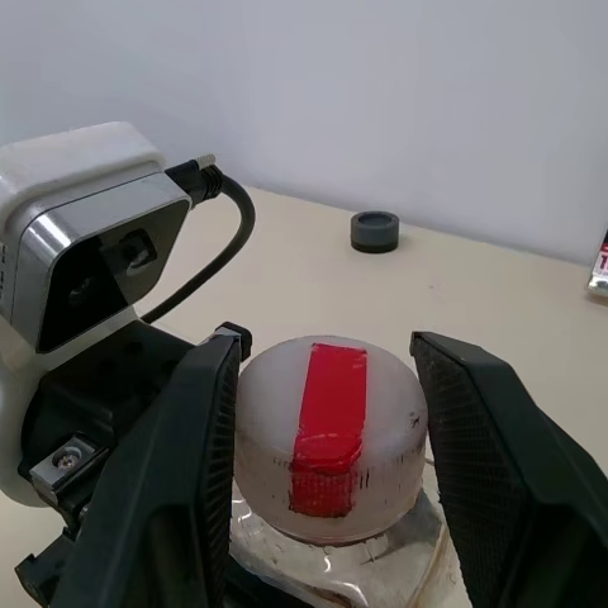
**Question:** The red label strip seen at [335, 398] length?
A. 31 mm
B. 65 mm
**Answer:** A.

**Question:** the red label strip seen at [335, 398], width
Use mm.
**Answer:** 10 mm

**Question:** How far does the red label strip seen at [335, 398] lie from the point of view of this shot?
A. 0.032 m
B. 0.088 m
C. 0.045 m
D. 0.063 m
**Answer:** B.

